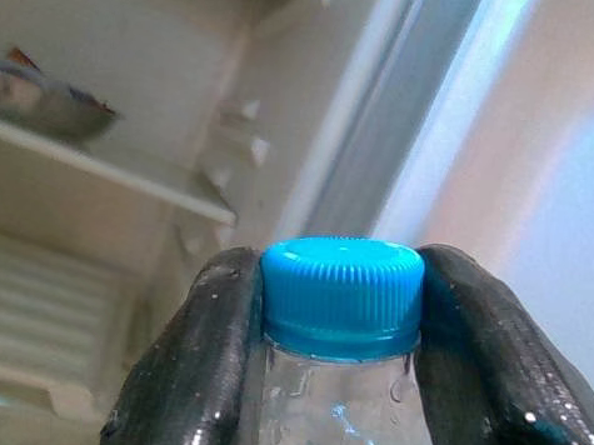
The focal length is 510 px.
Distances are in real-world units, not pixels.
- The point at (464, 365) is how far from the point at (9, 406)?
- Approximately 14.8 inches.
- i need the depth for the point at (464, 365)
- Approximately 2.8 inches.
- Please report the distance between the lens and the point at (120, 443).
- Approximately 2.2 inches.
